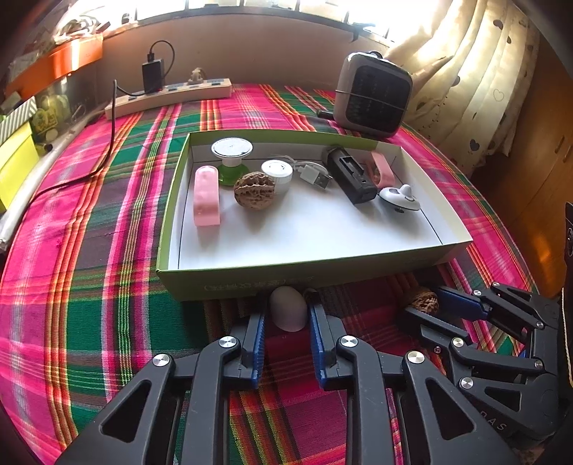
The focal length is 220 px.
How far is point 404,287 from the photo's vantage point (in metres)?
0.152

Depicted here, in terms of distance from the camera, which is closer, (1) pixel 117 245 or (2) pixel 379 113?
(1) pixel 117 245

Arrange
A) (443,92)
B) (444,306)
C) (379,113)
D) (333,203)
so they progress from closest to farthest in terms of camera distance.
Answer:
(444,306) < (333,203) < (379,113) < (443,92)

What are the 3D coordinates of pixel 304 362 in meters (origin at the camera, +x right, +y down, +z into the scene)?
(0.010, 0.068, 0.112)

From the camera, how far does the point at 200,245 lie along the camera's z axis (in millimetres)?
142

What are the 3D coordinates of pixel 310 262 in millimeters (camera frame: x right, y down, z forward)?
(12, 9, 109)

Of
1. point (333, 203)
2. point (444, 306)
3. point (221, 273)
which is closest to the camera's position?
point (221, 273)

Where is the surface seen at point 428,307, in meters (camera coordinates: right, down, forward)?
(0.093, 0.042, 0.118)

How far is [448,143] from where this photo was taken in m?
0.595

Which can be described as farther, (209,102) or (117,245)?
(209,102)

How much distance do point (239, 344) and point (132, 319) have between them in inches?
3.26

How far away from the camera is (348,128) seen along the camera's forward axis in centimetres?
30.2

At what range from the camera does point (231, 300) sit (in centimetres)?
12.7

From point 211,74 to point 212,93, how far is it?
188 millimetres

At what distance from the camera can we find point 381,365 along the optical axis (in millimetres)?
67

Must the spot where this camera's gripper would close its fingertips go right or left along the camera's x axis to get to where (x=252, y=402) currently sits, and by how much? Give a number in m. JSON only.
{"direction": "left", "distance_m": 0.018}

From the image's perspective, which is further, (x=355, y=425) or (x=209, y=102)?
(x=209, y=102)

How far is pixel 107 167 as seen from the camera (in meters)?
0.180

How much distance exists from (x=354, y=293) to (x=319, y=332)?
67 millimetres

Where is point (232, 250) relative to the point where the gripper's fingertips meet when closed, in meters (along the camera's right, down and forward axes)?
(-0.036, -0.030, 0.014)

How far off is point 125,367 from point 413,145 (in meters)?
0.501

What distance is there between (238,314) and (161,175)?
0.154 m

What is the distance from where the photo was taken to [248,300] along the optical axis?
12.9 cm

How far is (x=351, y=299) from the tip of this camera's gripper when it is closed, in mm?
45

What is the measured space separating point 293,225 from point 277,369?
103 mm

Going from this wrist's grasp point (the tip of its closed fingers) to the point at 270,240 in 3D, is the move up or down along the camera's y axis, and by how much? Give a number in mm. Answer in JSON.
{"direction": "up", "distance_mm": 37}

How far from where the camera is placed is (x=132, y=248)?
134mm
